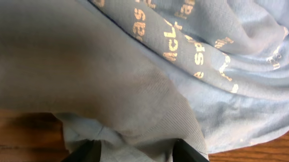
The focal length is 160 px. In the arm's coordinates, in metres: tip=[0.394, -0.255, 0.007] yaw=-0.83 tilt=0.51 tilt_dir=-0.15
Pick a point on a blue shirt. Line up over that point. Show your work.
Blue shirt: at (127, 73)
Where the gripper would land: (136, 145)
Error right in the image ≈ -0.007 m
Error up in the image ≈ 0.043 m
Image right, in the arm's axes = (cos(yaw), sin(yaw)) = (cos(-0.83), sin(-0.83)) = (0.675, -0.738)
Image up, in the arm's axes = (-sin(yaw), cos(yaw)) = (0.738, 0.675)
Move = error right × image right + error up × image up = -0.007 × (0.675, -0.738) + 0.043 × (0.738, 0.675) = (0.027, 0.034) m
New position = tip + move = (0.394, -0.255) + (0.027, 0.034) = (0.421, -0.221) m
Length of the move = √(0.027² + 0.034²) = 0.043 m
Lined up to begin with (within 0.02 m)? 0.043 ≥ 0.02, so no
